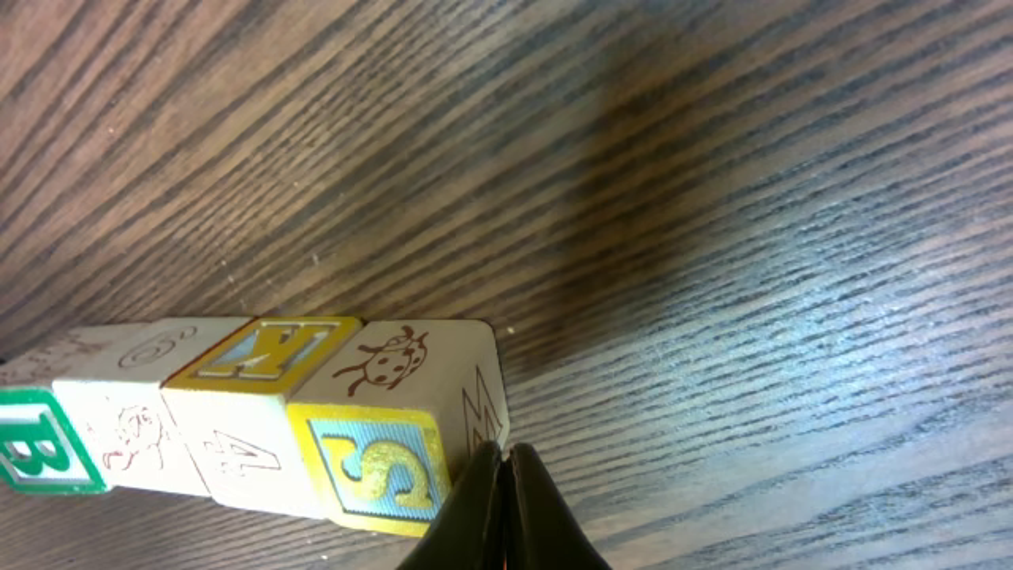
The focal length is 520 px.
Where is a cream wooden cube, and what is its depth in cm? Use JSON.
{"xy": [106, 390], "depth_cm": 10.4}
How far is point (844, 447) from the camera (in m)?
0.098
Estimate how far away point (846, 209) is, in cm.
8.1
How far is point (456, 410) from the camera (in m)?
0.089
